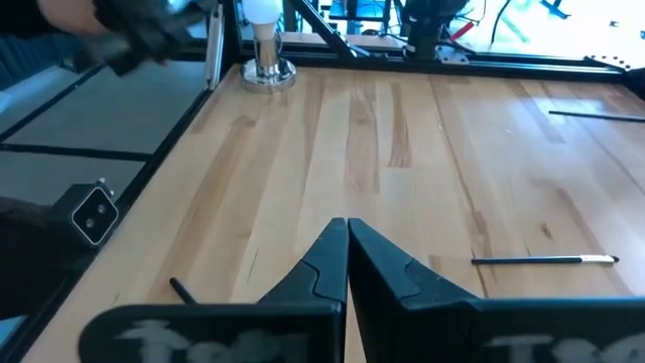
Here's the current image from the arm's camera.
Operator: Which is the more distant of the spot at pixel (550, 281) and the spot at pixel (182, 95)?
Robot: The spot at pixel (182, 95), by depth.
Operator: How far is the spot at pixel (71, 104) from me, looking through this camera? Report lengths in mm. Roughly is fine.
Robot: About 2122 millimetres.
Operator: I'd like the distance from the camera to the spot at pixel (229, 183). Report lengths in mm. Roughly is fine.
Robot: The depth is 391 millimetres.
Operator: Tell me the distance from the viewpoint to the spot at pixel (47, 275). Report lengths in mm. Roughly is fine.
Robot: It's about 298 millimetres away.
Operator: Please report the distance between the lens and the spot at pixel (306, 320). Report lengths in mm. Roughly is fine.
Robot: It's about 34 millimetres away.
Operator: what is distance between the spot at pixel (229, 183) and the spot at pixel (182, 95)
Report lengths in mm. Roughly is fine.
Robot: roughly 260 millimetres
